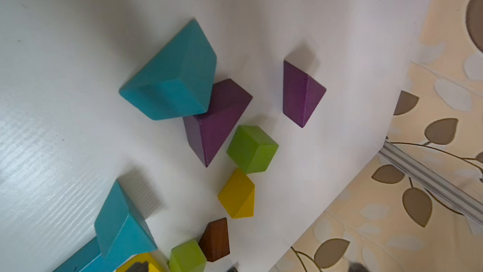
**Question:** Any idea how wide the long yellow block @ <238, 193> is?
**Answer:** 3.6 centimetres or so.

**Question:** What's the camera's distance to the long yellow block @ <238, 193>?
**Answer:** Roughly 24.2 centimetres.

